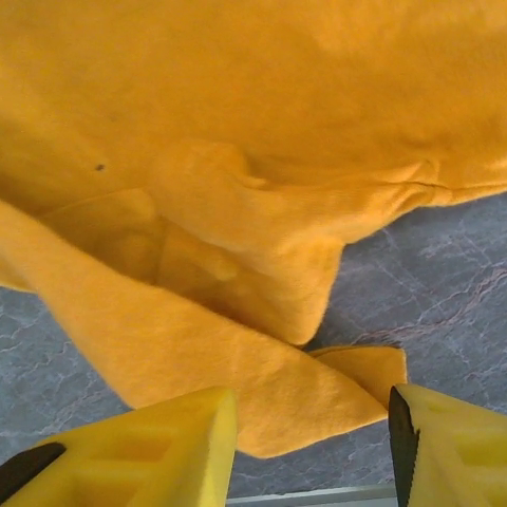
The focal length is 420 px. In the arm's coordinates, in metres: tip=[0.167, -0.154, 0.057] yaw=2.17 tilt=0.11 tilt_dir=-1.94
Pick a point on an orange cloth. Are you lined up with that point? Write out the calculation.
Orange cloth: pixel (183, 158)
Spot straight below the gripper: (316, 328)
Gap right in the picture ~ -0.032 m
Gap up in the picture ~ 0.052 m
Picture right, in the arm's axes = (cos(yaw), sin(yaw)) = (cos(2.17), sin(2.17)) = (-0.564, 0.826)
Picture up, in the arm's axes = (-sin(yaw), cos(yaw)) = (-0.826, -0.564)
Move = gap right * picture right + gap up * picture up = -0.032 * (-0.564, 0.826) + 0.052 * (-0.826, -0.564) = (-0.025, -0.056) m
Goal = tip + move = (0.167, -0.154) + (-0.025, -0.056) = (0.142, -0.210) m
Distance to move = sqrt((-0.025)**2 + (-0.056)**2) = 0.061 m
Lined up (within 0.02 m)? 0.061 >= 0.02, so no
